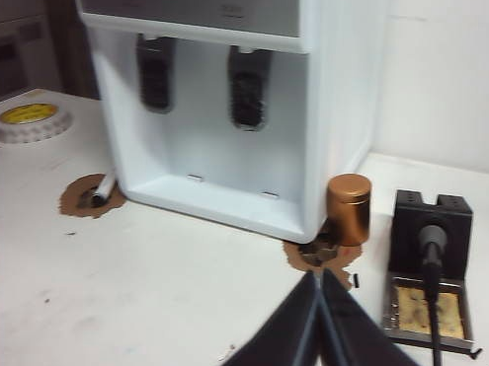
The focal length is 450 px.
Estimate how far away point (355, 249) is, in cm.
48.2
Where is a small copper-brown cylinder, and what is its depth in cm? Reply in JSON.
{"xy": [349, 189], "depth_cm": 46.2}
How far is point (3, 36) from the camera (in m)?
1.640
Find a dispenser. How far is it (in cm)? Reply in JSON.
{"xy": [237, 36], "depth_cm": 37.3}
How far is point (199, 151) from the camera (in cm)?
52.9
